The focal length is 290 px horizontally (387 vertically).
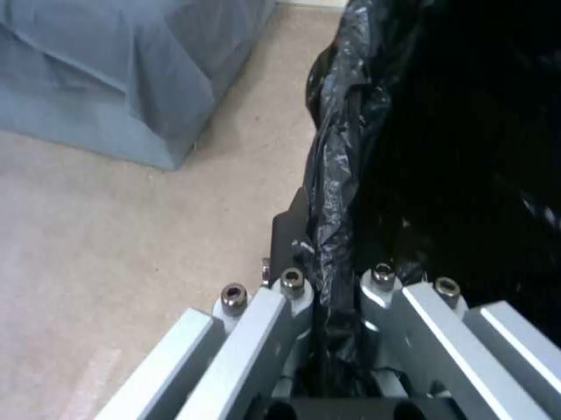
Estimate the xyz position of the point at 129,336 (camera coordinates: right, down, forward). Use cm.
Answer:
(-27.0, 16.5, 50.4)

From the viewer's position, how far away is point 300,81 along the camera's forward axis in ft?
2.838

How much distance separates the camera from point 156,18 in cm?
50.8

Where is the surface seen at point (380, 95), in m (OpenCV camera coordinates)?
(0.042, -0.038, 0.123)

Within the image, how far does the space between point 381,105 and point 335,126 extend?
2.9 centimetres

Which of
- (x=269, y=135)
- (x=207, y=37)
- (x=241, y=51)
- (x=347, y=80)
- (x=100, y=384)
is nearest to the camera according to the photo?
(x=347, y=80)

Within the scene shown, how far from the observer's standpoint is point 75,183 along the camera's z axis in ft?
2.367

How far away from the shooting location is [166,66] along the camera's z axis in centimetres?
53.6

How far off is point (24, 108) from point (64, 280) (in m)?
0.427

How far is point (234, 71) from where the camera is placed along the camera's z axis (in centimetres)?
86.2

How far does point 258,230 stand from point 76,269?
0.382m

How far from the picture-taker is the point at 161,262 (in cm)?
57.9

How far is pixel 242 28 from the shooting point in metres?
0.782

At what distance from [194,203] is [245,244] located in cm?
15.6

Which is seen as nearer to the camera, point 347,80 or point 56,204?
point 347,80

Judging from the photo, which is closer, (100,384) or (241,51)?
(100,384)

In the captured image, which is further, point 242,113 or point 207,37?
point 242,113

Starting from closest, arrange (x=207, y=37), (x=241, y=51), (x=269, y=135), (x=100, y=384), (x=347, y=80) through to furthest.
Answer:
(x=347, y=80) < (x=100, y=384) < (x=207, y=37) < (x=269, y=135) < (x=241, y=51)

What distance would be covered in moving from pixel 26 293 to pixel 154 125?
35.9 cm

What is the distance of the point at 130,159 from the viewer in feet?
2.425

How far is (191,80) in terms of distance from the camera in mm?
570

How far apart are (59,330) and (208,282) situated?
0.912 ft

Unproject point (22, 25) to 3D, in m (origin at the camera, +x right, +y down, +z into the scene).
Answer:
(-0.490, -0.266, 0.537)
